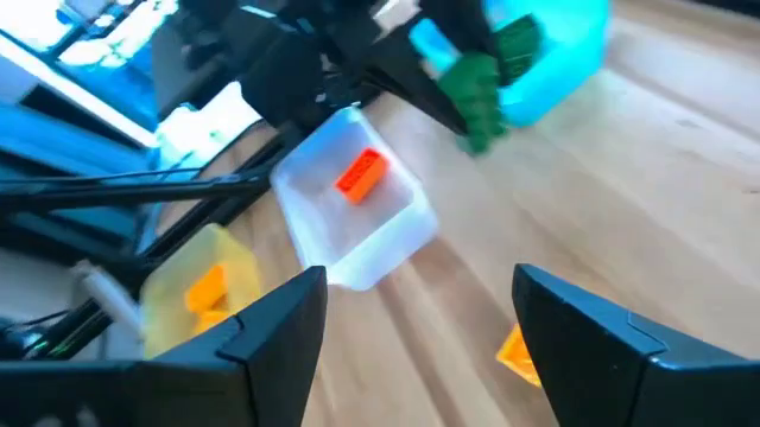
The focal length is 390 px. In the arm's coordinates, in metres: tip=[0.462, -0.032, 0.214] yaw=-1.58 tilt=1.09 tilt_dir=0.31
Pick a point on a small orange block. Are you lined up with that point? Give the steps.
Small orange block: at (368, 170)
Where the gripper would land, going straight down: (567, 406)
Error right in the image ~ -0.142 m
Error up in the image ~ 0.254 m
Image right, in the arm's axes = (cos(yaw), sin(yaw)) = (cos(-1.58), sin(-1.58)) = (-0.009, -1.000)
Image up, in the arm's axes = (-sin(yaw), cos(yaw)) = (1.000, -0.009)
Move = error right * image right + error up * image up = -0.142 * (-0.009, -1.000) + 0.254 * (1.000, -0.009) = (0.255, 0.140) m
Goal = tip + move = (0.462, -0.032) + (0.255, 0.140) = (0.717, 0.108) m
Length of the move = sqrt(0.255**2 + 0.140**2) = 0.291 m
Lined up (within 0.02 m)? 0.291 >= 0.02, so no
